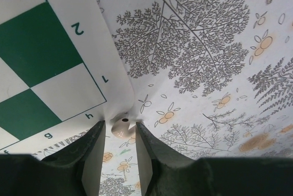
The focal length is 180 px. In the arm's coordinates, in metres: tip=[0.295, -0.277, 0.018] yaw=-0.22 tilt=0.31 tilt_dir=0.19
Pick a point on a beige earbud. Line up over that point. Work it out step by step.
Beige earbud: at (122, 128)
Where the gripper would land: (118, 118)
Offset right in the image ≈ 0.003 m
Offset up in the image ≈ -0.011 m
Image right, in the arm's axes = (cos(yaw), sin(yaw)) = (cos(-0.22), sin(-0.22)) = (0.976, -0.218)
Image up, in the arm's axes = (-sin(yaw), cos(yaw)) = (0.218, 0.976)
Move = offset right × image right + offset up × image up = 0.003 × (0.976, -0.218) + (-0.011) × (0.218, 0.976) = (0.001, -0.011) m
Goal = tip + move = (0.295, -0.277) + (0.001, -0.011) = (0.296, -0.288) m
Length of the move = √(0.001² + (-0.011)²) = 0.011 m
Lined up already (within 0.02 m)? 0.011 < 0.02, so yes
